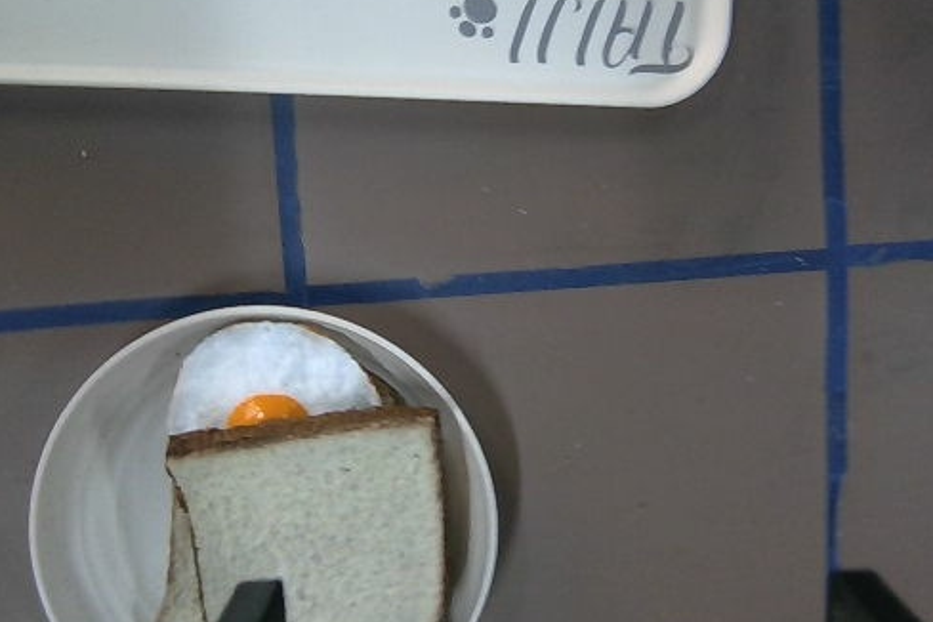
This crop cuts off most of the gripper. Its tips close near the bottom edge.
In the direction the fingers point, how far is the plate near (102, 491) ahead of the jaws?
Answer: 0.229 m.
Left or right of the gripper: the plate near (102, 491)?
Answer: Left.
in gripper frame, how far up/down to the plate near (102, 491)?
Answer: 0.064 m down.
